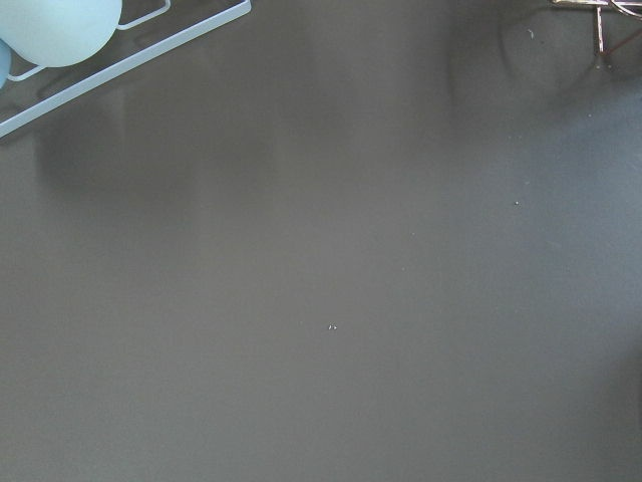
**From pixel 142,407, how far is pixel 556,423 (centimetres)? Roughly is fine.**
About 32 cm

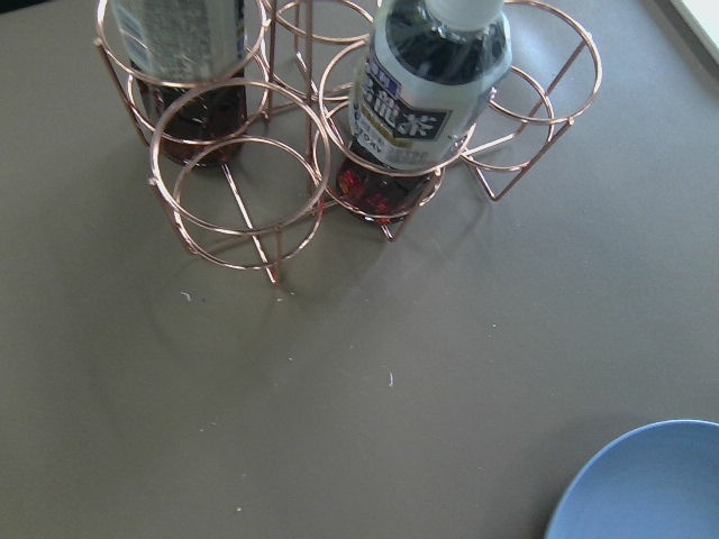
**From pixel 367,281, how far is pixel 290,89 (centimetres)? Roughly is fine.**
About 16 cm

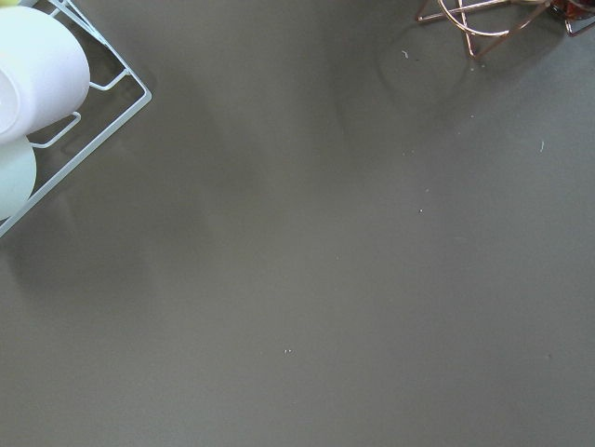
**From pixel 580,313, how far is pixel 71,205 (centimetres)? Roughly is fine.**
About 47 cm

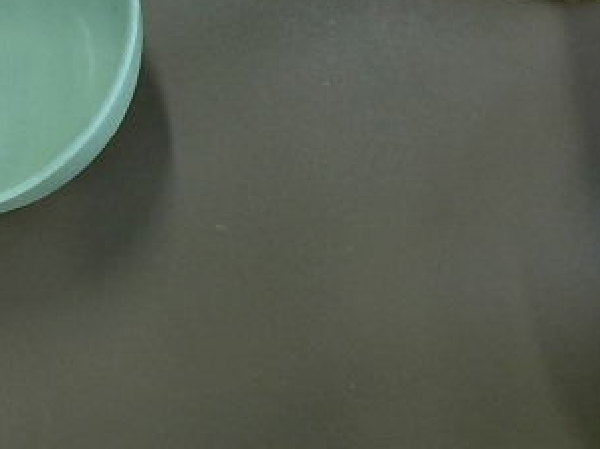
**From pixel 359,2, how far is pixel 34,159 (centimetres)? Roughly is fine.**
About 14 cm

